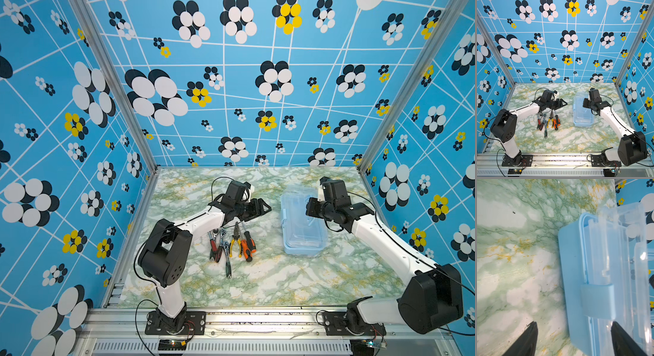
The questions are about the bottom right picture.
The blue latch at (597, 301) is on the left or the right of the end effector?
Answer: right
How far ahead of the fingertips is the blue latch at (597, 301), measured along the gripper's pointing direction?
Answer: around 58 millimeters
